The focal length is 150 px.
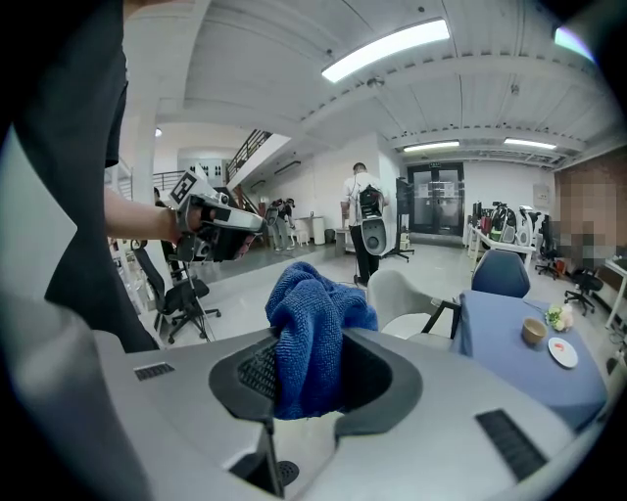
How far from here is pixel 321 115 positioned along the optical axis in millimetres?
1962

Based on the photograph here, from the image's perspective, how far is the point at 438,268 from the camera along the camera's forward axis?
2.364 metres

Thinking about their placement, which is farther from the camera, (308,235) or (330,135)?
(308,235)

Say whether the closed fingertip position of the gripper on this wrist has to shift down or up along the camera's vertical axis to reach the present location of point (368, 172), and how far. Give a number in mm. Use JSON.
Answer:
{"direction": "up", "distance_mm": 1815}

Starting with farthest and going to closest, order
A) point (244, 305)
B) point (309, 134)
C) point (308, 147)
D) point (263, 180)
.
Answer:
point (263, 180) > point (308, 147) > point (309, 134) > point (244, 305)

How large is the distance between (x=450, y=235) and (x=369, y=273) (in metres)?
3.900

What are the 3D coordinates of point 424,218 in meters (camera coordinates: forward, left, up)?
(4.310, -3.661, 1.165)

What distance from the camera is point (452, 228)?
3.689 metres

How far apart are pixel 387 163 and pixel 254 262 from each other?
12.068 ft

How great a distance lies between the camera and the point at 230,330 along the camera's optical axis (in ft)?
4.455

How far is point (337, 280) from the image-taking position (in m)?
2.535

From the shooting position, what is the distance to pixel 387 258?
321.2 cm

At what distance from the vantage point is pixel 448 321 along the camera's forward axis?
1.144 metres

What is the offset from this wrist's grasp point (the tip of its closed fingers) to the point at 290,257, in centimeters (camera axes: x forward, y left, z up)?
(280.6, 50.4, -4.2)

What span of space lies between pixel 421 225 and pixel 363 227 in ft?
13.305

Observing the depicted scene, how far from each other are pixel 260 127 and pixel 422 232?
17.754ft

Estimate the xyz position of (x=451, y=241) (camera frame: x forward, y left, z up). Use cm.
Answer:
(380.7, -433.5, 38.4)

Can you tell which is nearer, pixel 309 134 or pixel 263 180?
pixel 309 134

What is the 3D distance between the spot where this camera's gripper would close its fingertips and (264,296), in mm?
2148

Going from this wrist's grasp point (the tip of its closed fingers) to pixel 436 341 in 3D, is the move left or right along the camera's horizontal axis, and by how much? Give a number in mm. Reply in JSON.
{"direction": "right", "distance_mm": 610}

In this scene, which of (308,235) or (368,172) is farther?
(308,235)

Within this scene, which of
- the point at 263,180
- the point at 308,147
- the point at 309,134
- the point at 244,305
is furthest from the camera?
the point at 263,180

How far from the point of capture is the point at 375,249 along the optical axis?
1805 mm

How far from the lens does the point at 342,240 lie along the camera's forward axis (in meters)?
3.780

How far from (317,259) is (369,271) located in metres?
1.423

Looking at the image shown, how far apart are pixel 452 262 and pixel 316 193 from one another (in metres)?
3.798

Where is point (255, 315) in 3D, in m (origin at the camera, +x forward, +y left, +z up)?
(1.625, 0.728, -0.747)
